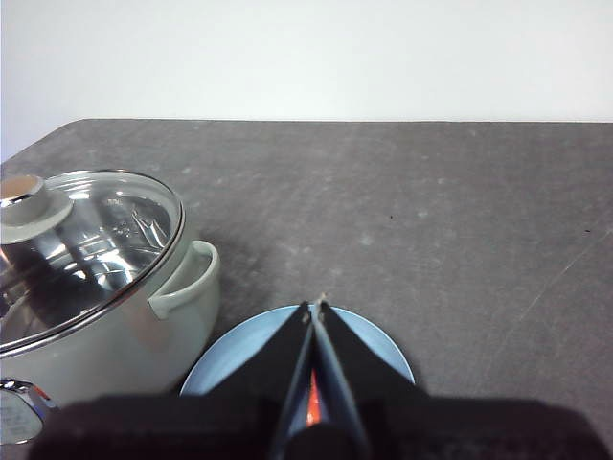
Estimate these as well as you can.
### From where the camera stands, is the spot at (x=483, y=55) or the spot at (x=191, y=360) closer?
The spot at (x=191, y=360)

### I'm wondering how far the spot at (x=464, y=414) is from the spot at (x=34, y=279).
About 477 mm

### how far between the spot at (x=228, y=140) and the spot at (x=356, y=358)
About 758 mm

### How far is the spot at (x=464, y=414) from where the picture was taken?
About 55 mm

### Tell me the distance between the camera and the spot at (x=228, y=140).
About 806 mm

### Estimate how far from the lens the spot at (x=356, y=358) is.
About 92 mm

### Distance of the spot at (x=34, y=279) from the lens?
About 429 mm

